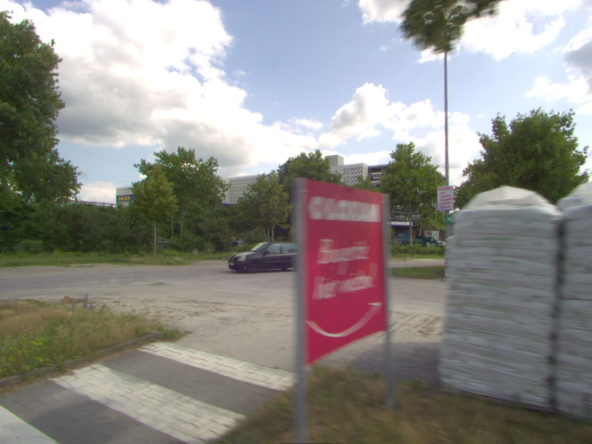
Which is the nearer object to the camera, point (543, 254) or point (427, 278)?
point (543, 254)

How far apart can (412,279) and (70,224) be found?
25.6 meters

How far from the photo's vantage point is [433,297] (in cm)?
983

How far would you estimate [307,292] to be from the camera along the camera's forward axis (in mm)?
10538

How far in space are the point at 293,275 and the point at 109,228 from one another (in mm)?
19247

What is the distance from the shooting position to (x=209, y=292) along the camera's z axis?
995 cm

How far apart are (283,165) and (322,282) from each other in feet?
205

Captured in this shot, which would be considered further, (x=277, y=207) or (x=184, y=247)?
(x=184, y=247)

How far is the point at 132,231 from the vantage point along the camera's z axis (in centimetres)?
2865

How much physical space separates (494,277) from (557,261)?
452 mm

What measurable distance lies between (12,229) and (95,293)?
77.2 feet

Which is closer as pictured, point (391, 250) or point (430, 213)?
point (391, 250)

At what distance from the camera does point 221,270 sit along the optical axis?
58.4 feet

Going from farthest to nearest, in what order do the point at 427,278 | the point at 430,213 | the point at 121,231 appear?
the point at 430,213 → the point at 121,231 → the point at 427,278

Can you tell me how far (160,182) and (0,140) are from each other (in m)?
17.2

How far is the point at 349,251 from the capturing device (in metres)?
2.32

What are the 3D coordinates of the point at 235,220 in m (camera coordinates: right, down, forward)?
(-11.90, -0.24, 72.57)

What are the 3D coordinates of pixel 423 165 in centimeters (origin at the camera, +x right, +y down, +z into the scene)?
(1786, -762, 5057)

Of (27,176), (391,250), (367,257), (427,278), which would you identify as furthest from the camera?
(27,176)

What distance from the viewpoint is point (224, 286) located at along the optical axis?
11.6 meters

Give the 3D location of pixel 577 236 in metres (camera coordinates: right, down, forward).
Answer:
(2.07, 0.10, 2.60)

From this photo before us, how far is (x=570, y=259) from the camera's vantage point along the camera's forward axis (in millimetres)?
2694

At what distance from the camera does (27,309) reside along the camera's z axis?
653 cm
